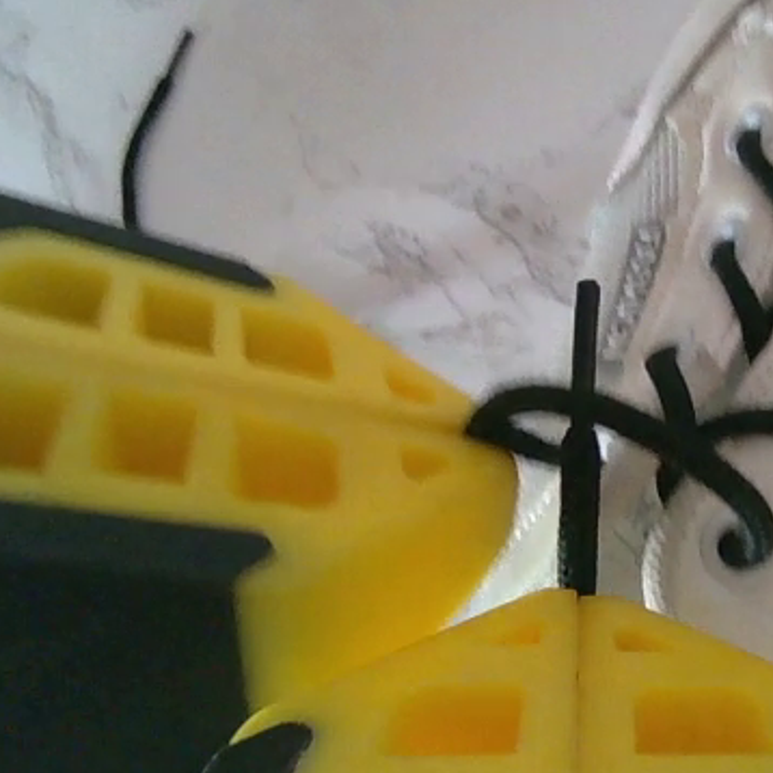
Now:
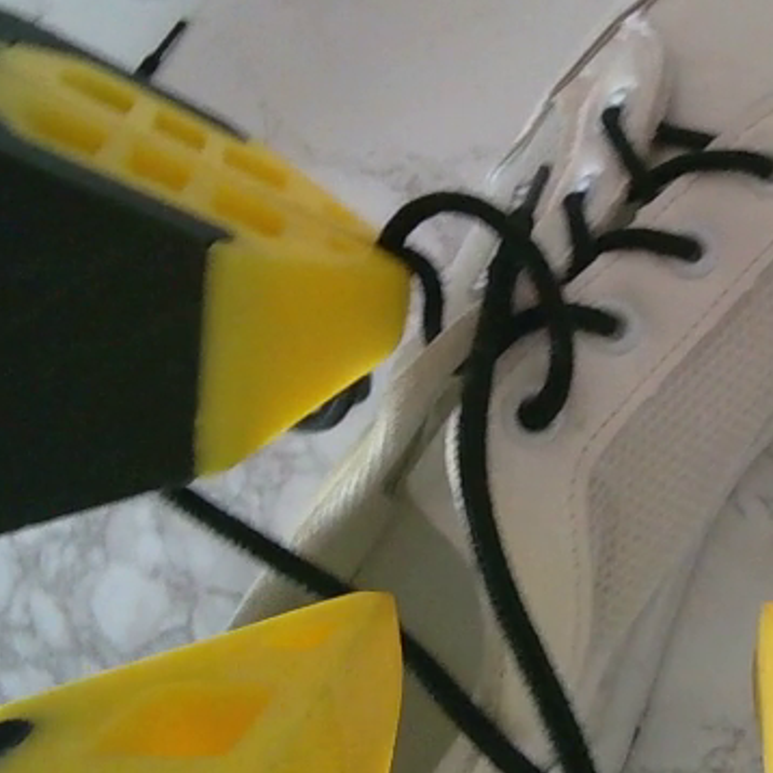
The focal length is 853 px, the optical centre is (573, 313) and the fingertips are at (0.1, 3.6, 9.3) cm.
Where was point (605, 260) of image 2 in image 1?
out of view
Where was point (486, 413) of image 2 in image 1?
[682, 558]
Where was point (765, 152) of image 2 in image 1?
out of view
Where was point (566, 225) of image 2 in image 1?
[723, 293]
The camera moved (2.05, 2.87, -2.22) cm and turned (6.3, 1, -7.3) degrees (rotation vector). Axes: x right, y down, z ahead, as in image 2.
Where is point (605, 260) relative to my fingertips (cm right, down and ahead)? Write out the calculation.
Match in image 1: out of view, so can't triangulate
Depth by eye ≈ 13.9 cm
Right of the camera = (x − centre x) × depth ÷ focal length = (605 − 573) × 13.9 ÷ 853 = 0.5 cm
Down from the camera = (y − centre y) × depth ÷ focal length = (260 − 313) × 13.9 ÷ 853 = -0.9 cm
Offset = (right, down, depth) − fingertips = (0.5, -0.9, 13.9) − (0.1, 3.6, 9.3) = (0.4, -4.5, 4.6) cm
Between the fingers? no
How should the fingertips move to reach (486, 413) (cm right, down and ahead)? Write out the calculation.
Match in image 1: (682, 558)
Lens distortion: small
Without the rotation = (682, 558) rotated by (-6.3, -1, 7.3) degrees = (632, 674)
Parallax in y = 674 − 413 = 261 px
Pixels from centre = 674 − 313 = 361 px
Depth = (focal length × move down − pixels from centre × move ahead) ÷ parallax = (853 × 2.87 − 361 × (-2.22)) ÷ 261 = (2448.11 − (-801.42)) ÷ 261 = 3249.53 ÷ 261 = 12.5 cm
Right of the camera = (x − centre x) × depth ÷ focal length = (486 − 573) × 12.5 ÷ 853 = -1.3 cm
Down from the camera = (y − centre y) × depth ÷ focal length = (413 − 313) × 12.5 ÷ 853 = 1.5 cm
Offset = (right, down, depth) − fingertips = (-1.3, 1.5, 12.5) − (0.1, 3.6, 9.3) = (-1.4, -2.1, 3.2) cm
Between the fingers? no
